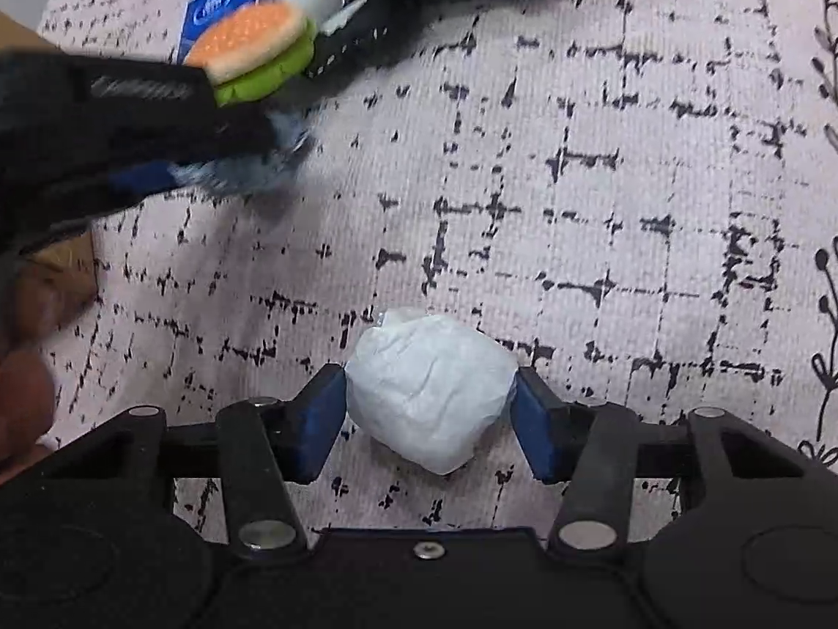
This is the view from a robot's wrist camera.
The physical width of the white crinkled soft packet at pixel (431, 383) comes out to 4.0 centimetres.
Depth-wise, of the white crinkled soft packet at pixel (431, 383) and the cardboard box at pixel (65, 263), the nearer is the white crinkled soft packet.
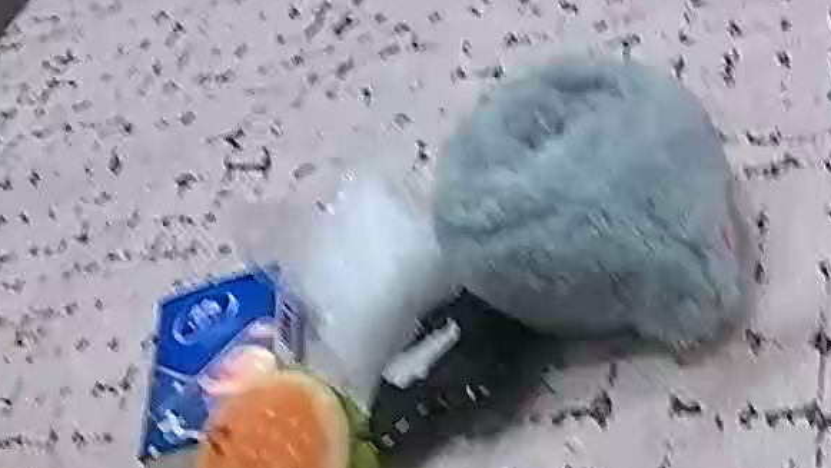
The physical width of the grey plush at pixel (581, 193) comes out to 7.9 centimetres.
